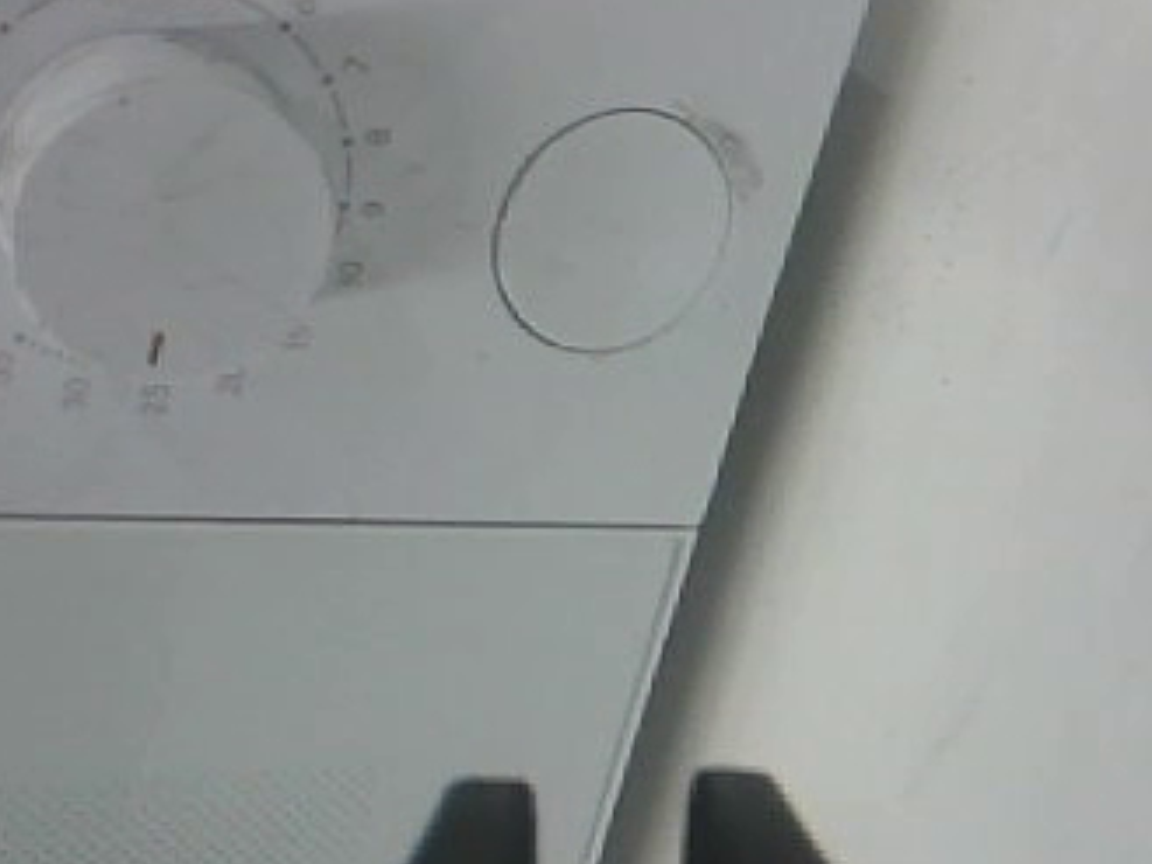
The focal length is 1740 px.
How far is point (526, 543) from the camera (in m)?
0.258
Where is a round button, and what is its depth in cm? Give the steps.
Location: (621, 208)
Endpoints: (556, 343), (669, 117)
Size in pixels = sqrt((669 - 556)^2 + (343 - 117)^2) = 253 px
Actual size: about 3.4 cm
Distance from the camera = focal length * actual size / size in pixels = 1740 * 3.4 / 253 = 23.4 cm
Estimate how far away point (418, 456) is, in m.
0.243
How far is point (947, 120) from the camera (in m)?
0.246
